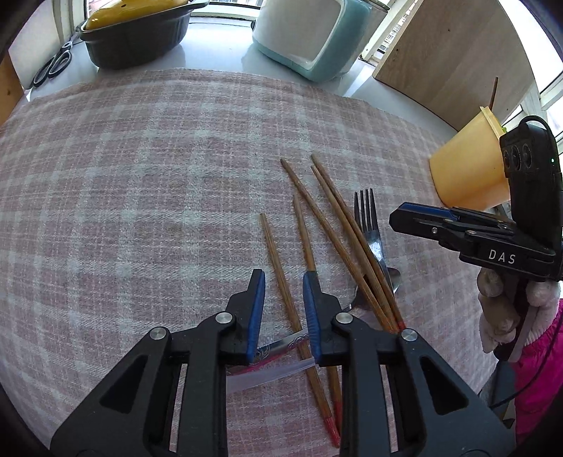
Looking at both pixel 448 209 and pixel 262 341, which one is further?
pixel 448 209

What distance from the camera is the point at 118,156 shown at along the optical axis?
0.137 meters

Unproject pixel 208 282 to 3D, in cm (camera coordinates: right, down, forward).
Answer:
(-4.9, 4.0, 13.4)

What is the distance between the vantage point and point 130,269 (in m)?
0.117

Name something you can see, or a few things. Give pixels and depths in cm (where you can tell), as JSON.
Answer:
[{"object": "fork", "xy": [367, 220], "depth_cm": 18.8}, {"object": "pink checked cloth", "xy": [141, 175], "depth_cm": 14.0}, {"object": "orange cup", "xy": [467, 169]}]

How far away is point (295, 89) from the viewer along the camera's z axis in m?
0.228

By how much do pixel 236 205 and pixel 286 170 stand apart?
5.4 centimetres

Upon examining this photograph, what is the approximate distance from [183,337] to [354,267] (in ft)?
0.452

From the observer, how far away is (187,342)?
6.4 centimetres

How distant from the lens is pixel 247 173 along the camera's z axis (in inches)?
6.68

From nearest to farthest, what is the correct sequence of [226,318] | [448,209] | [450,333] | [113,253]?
[226,318], [113,253], [448,209], [450,333]

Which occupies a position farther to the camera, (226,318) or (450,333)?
(450,333)

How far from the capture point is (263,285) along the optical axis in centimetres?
10.6

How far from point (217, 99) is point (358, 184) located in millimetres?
166

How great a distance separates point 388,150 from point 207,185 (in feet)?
0.728

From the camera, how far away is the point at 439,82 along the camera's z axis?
31.7 centimetres

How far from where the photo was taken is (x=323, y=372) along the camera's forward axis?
0.135 m

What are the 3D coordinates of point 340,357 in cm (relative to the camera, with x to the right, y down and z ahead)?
(2.0, 4.7, 6.3)
